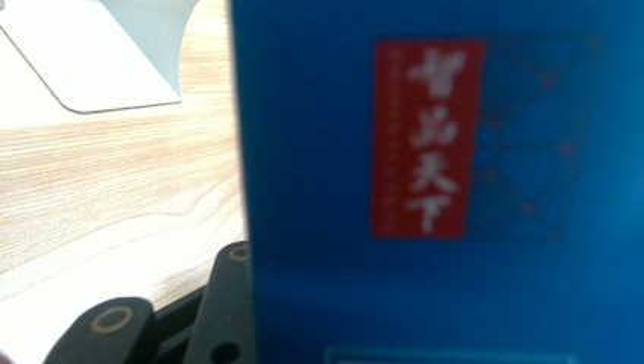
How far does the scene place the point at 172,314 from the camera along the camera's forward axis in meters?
0.072

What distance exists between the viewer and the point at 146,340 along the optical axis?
0.204 ft

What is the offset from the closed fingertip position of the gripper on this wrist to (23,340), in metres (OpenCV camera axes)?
(-0.134, 0.058, 0.023)

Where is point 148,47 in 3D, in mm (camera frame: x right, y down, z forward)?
(-147, -114, 277)

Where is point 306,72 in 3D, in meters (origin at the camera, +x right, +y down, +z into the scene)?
(-0.002, -0.014, 0.041)

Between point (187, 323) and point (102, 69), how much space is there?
24.6 centimetres

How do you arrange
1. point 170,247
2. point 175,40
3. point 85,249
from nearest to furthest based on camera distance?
point 85,249 → point 170,247 → point 175,40

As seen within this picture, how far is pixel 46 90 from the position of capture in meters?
0.209

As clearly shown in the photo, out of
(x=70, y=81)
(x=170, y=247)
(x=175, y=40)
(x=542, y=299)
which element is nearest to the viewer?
(x=542, y=299)

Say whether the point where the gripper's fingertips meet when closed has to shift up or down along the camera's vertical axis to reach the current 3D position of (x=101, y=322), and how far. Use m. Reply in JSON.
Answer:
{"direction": "down", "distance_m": 0.019}

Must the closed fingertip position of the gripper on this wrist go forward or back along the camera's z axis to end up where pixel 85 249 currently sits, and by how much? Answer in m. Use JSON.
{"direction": "forward", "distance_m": 0.056}

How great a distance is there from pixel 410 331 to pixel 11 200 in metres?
0.202

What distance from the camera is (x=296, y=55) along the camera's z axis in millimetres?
40

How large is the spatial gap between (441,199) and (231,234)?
20.5 cm

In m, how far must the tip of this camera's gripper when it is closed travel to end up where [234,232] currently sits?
0.142

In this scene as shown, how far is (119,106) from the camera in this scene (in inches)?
9.20

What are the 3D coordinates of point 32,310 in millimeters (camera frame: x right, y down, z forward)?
(-127, 56, 143)

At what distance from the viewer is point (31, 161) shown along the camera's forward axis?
0.179 meters

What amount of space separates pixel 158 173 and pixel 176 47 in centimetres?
10.9

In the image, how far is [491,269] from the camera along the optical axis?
47 millimetres

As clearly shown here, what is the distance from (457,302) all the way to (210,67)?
34.4 centimetres

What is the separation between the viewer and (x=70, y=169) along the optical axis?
189mm

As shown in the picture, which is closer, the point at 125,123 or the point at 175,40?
the point at 125,123

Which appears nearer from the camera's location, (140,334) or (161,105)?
(140,334)

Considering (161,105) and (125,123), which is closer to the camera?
(125,123)

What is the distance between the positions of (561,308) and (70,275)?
0.194m

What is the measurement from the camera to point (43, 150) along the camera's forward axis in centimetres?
18.6
